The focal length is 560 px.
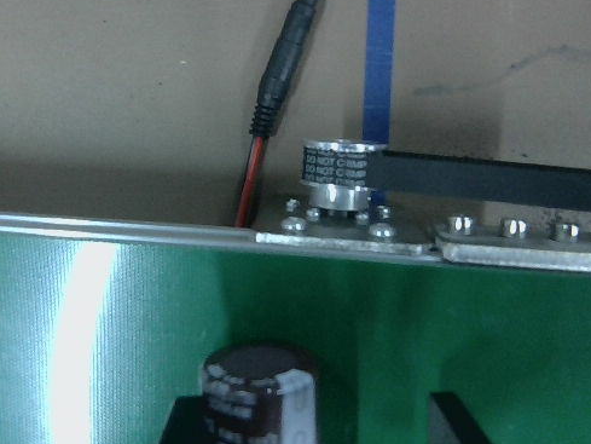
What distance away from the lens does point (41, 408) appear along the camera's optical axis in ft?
0.538

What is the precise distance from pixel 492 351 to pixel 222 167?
0.116 m

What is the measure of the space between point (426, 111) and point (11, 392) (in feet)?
0.548

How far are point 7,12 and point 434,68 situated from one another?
16.2 centimetres

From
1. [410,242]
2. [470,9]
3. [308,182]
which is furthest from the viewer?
[470,9]

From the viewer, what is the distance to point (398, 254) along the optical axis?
5.90 inches

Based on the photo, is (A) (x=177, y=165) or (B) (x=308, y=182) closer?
(B) (x=308, y=182)

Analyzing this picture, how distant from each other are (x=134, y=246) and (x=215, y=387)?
0.146ft

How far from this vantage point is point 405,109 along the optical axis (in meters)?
0.208

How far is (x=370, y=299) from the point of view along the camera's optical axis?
5.98 inches

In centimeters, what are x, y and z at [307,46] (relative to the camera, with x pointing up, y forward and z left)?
(6.5, 20.6, -0.4)

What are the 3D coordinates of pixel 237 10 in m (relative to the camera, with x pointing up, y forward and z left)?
(0.078, 0.204, 0.021)

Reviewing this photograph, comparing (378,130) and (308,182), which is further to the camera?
(378,130)

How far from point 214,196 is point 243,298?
0.072m

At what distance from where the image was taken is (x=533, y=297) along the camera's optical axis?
14.9 cm

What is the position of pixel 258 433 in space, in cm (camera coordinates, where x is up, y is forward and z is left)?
(-5.0, 13.2, 0.9)

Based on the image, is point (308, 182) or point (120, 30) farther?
point (120, 30)

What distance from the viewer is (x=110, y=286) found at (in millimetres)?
155

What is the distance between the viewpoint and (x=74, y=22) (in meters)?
0.207

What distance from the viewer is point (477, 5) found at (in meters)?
0.200

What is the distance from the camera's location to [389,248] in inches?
5.91

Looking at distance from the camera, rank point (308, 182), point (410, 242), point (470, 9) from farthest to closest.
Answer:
point (470, 9)
point (308, 182)
point (410, 242)

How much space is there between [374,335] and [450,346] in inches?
0.82
